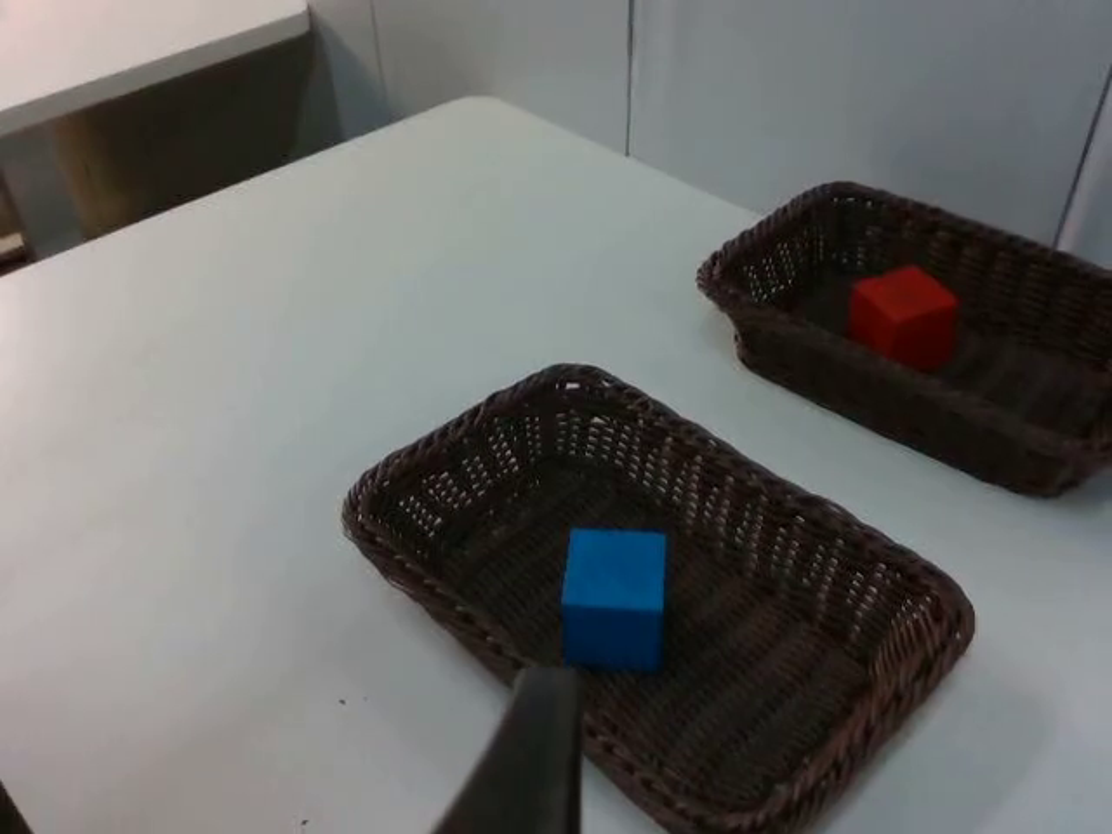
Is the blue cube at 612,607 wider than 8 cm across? no
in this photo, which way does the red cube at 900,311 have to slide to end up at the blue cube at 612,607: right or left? left
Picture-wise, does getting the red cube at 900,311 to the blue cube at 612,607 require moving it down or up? down
